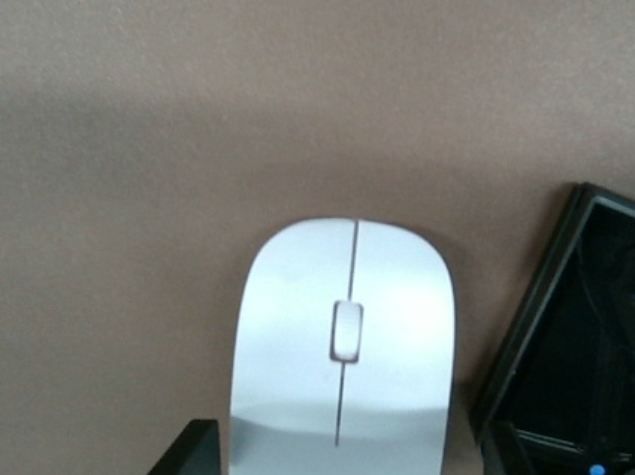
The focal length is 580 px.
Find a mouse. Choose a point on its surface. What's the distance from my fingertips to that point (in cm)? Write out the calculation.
Where the fingertips would meet: pixel (350, 465), depth ≈ 16.4 cm
Mouse: pixel (344, 351), depth ≈ 14.3 cm
Forward = object depth - fingertip depth = 14.3 - 16.4 = -2.1 cm
Right of the fingertips ≈ 0.0 cm
Down from the fingertips ≈ -3.6 cm
Total distance = √(forward² + right² + down²) = √((-2.1)² + 0.0² + (-3.6)²) = 4.2 cm
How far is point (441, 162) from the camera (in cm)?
15.6
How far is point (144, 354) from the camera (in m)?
0.17
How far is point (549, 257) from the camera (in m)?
0.15
